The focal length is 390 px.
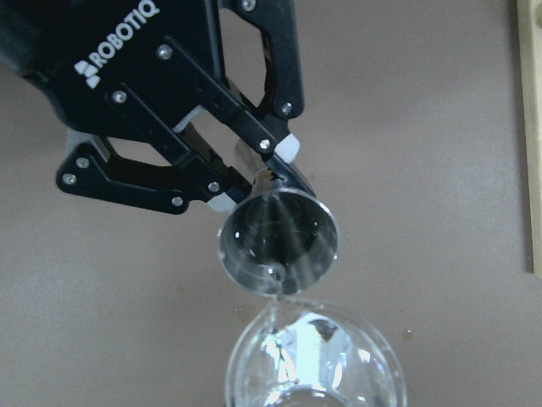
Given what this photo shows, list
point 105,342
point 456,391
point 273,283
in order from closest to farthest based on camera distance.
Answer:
point 273,283 → point 105,342 → point 456,391

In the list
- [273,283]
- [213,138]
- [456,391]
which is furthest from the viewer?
[456,391]

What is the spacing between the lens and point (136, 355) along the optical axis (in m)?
0.40

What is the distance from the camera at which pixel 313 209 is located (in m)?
0.15

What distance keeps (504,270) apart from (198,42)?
0.38 m

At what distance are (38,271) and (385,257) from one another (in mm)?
337

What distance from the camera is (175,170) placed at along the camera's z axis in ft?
0.62

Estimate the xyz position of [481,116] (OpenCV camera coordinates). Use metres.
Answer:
(0.192, -0.079, 0.359)

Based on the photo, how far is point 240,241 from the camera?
0.521 ft

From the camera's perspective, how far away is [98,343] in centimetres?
39.5

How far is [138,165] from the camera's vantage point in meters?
0.19

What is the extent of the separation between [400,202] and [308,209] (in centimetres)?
24.9

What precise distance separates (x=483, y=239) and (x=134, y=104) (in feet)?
1.18

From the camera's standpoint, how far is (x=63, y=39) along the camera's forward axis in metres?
0.14

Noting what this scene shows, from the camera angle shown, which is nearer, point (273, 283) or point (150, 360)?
point (273, 283)

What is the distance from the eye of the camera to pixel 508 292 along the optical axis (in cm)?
40.0

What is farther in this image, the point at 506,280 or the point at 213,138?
the point at 506,280

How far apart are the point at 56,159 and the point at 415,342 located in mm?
395

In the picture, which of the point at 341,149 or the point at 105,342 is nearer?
the point at 341,149

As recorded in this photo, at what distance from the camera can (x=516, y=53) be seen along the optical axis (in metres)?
0.35

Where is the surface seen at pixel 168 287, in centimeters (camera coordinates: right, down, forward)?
(-10.1, 8.3, 38.5)

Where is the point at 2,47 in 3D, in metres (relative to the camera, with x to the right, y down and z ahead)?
(-0.090, -0.052, 0.131)

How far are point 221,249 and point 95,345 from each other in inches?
12.61
